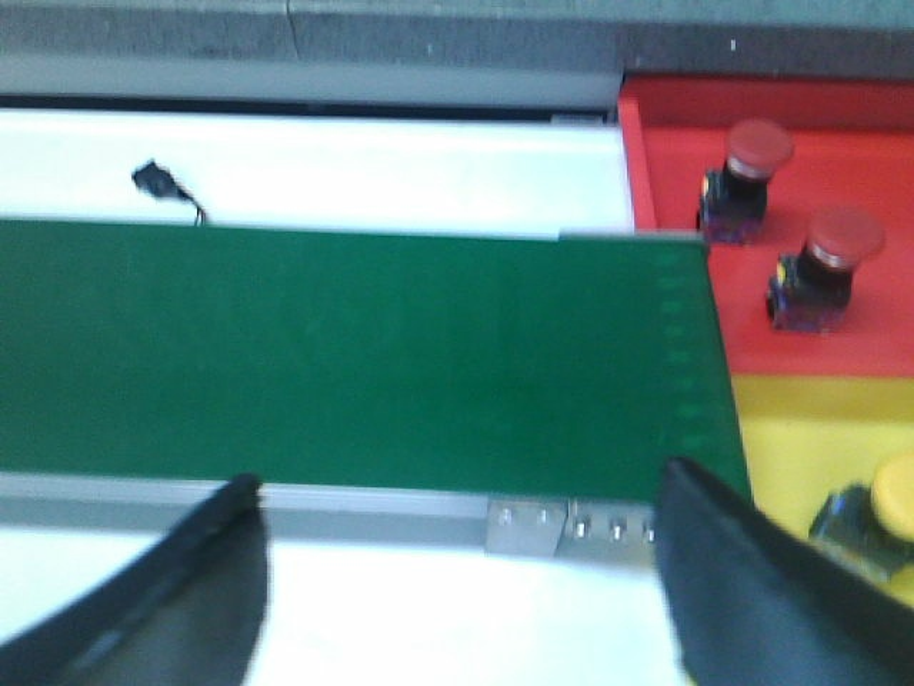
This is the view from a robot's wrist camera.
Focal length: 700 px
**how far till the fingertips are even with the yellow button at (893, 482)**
15.2 cm

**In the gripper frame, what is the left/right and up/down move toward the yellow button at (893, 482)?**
Right: 17.6 cm and down: 9.0 cm

